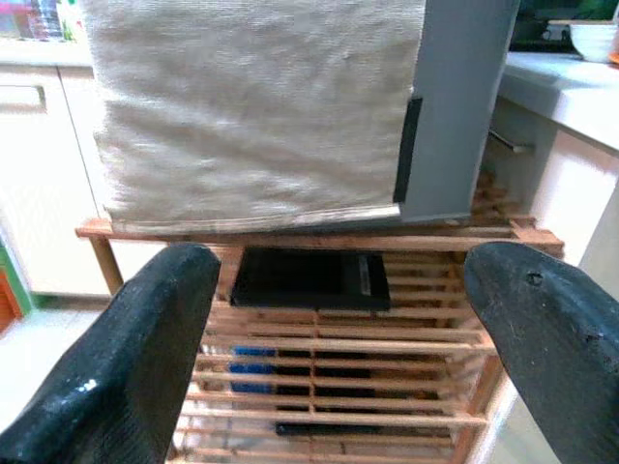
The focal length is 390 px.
the camera and the surface at [576, 219] less than 0.6 m apart? (yes/no)

yes

Distance from the surface at [228, 220] to the grey fridge at [460, 107], in meters?

0.270

Check whether the distance from the camera to the dark vertical handle at [409, 148] is below 0.2 m. (yes/no)

no

How much distance lies between the surface at [151, 190] and the dark vertical handle at [409, 148], point to point, in meters?

0.274

Is the grey fridge at [460, 107] more than 0.7 m from where the picture was taken? (yes/no)

no

